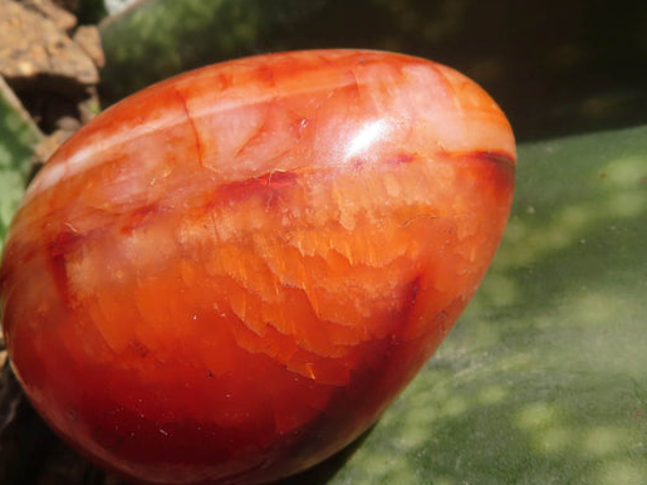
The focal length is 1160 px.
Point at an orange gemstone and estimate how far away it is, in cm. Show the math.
Position in the image: (253, 261)
Edges: (30, 397), (498, 111)
Span in pixels = √((498 - 30)² + (397 - 111)²) = 548 px
True span ≈ 5.7 cm
Depth = focal length · true span / span in pixels = 1160 · 5.7 / 548 = 12.1 cm
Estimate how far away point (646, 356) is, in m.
0.129
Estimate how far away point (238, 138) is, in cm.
12.2
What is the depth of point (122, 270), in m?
0.120
